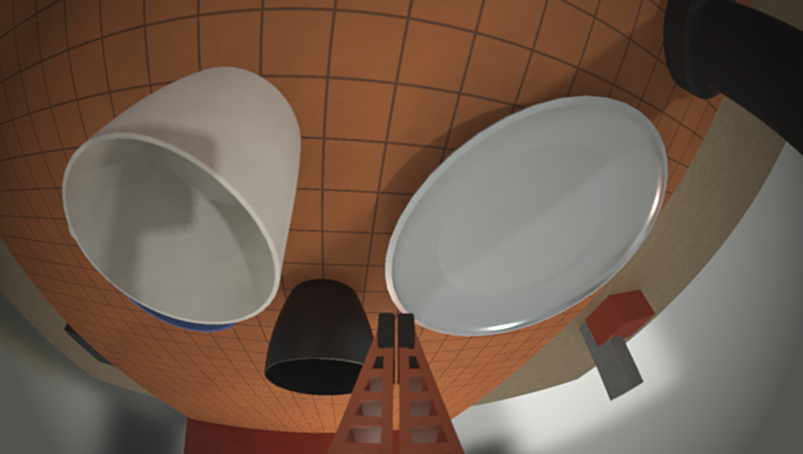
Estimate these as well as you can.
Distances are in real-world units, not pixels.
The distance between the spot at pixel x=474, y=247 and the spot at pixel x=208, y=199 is 7.0 in.
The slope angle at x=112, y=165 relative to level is 89 deg.
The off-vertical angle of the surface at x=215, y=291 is 1 deg.
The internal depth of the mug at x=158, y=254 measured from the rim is 3.0 in.
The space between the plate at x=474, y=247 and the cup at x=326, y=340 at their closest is 0.9 in.
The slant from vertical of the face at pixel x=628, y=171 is 69 deg.
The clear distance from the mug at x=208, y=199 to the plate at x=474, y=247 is 2.2 in.
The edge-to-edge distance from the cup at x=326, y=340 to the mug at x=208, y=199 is 2.4 in.
